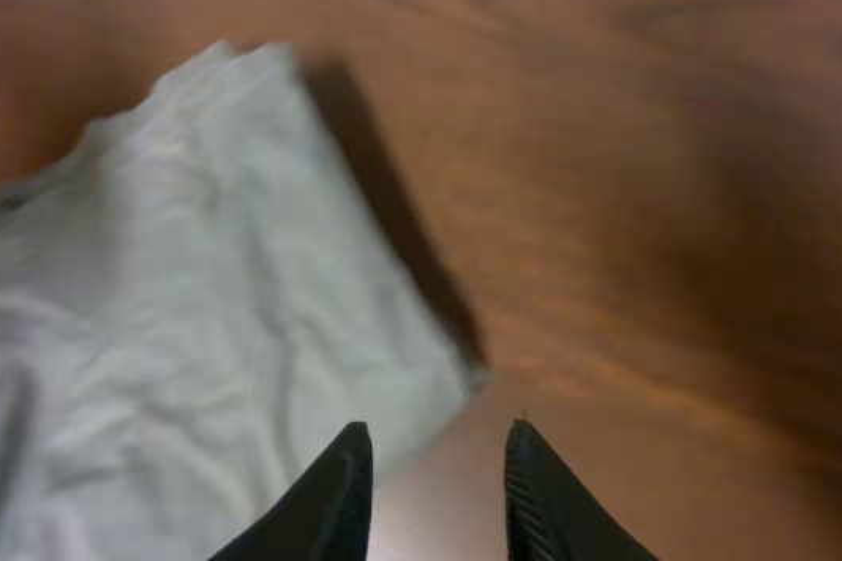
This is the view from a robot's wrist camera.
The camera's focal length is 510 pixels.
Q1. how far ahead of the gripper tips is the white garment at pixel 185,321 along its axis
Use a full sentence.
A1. The white garment at pixel 185,321 lies ahead of the gripper tips, along the gripper axis, by 6.2 inches.

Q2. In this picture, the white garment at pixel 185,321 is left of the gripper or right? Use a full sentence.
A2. To reach the white garment at pixel 185,321, the hand has to go left.

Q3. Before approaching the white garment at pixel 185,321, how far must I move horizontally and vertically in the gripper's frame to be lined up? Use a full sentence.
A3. The sideways and vertical offset from the gripper's axis to the white garment at pixel 185,321 is 5.2 inches to the left and 2.4 inches down.

